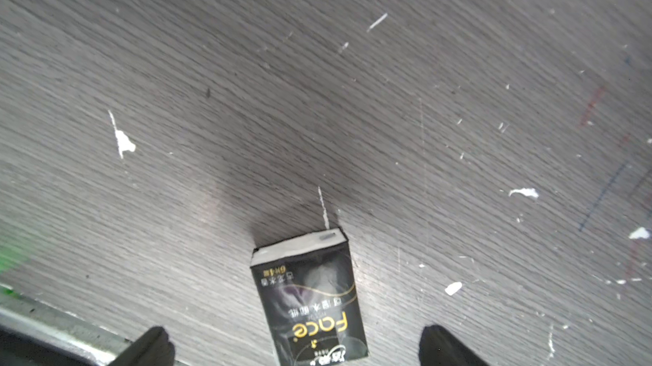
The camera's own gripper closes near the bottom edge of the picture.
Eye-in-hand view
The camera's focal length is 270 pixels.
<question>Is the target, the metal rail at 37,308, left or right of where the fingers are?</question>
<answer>left</answer>
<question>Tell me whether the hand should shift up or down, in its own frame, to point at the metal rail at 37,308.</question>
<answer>down</answer>
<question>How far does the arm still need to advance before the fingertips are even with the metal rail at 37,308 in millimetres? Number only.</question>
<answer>40</answer>
